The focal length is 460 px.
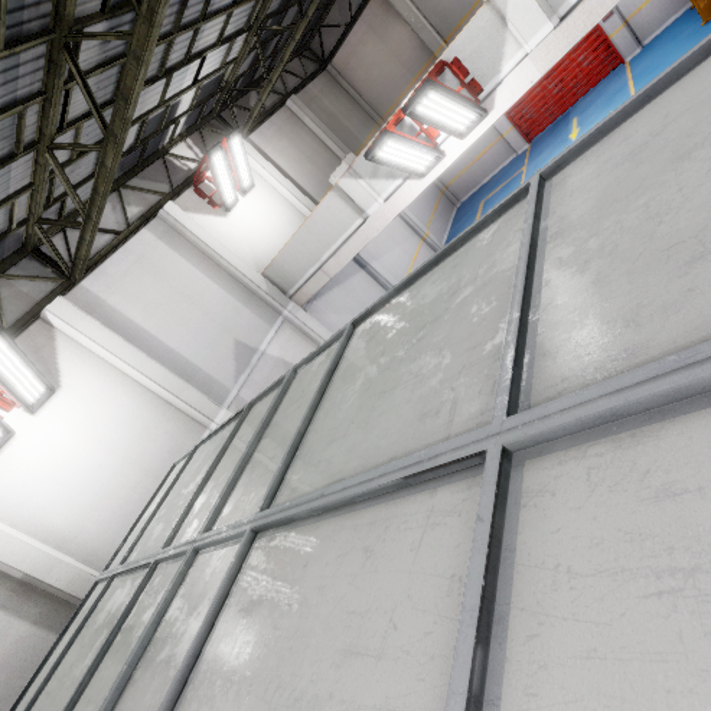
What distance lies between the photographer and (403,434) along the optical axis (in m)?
2.14

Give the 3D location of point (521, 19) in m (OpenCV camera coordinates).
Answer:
(2.51, -5.05, 7.43)

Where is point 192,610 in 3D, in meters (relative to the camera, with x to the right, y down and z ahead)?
(-1.03, 1.62, 2.79)

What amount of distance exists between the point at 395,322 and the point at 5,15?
18.9 feet

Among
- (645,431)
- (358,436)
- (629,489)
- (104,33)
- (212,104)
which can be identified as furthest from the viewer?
(212,104)

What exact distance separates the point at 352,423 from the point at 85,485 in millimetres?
7666

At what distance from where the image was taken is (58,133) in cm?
781

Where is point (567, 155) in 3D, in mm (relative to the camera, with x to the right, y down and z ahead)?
(1190, -1113, 2698)

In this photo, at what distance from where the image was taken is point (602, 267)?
178 cm

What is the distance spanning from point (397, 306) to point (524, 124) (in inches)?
751

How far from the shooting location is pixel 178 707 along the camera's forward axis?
2.12 metres

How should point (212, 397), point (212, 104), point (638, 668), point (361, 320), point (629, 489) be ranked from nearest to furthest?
point (638, 668) < point (629, 489) < point (361, 320) < point (212, 397) < point (212, 104)

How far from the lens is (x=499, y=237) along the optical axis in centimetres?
280

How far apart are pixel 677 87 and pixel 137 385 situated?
972cm

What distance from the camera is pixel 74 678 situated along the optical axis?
3.99 m

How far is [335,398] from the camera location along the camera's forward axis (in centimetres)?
327

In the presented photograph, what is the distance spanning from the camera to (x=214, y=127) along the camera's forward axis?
14.4m

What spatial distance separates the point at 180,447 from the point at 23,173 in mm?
5528

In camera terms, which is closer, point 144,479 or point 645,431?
point 645,431

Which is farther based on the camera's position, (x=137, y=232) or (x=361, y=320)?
(x=137, y=232)

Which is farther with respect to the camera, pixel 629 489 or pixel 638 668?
pixel 629 489

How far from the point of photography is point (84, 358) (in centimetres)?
922

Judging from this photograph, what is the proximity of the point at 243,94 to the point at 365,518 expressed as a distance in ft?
56.0
